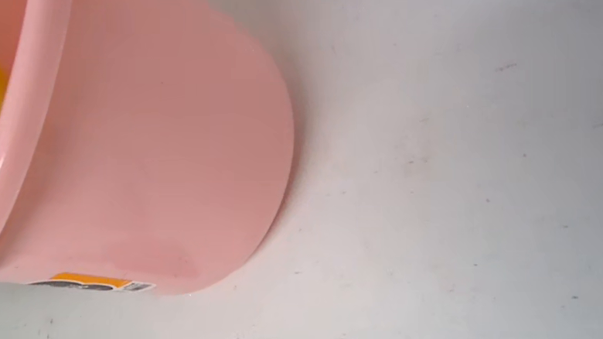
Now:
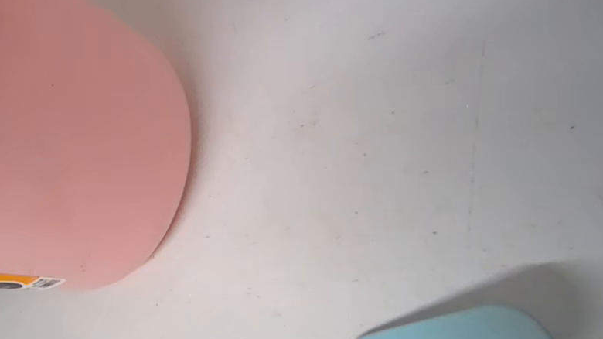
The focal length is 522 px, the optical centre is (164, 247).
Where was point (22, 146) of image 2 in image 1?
[115, 182]
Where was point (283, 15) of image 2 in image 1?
[392, 39]
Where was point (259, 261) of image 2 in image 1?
[356, 306]
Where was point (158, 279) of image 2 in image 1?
[241, 312]
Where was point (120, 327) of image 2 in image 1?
out of view
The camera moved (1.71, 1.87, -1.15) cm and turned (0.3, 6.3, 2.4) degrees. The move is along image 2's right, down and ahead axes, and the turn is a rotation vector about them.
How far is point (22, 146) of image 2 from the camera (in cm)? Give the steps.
Same point in image 1: (115, 182)
Lens distortion: small, but non-square pixels can throw off triangulation
Estimated depth ≈ 23.8 cm
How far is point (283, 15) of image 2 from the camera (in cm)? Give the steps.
Same point in image 1: (392, 39)
Lens distortion: small, but non-square pixels can throw off triangulation
Estimated depth ≈ 30.0 cm
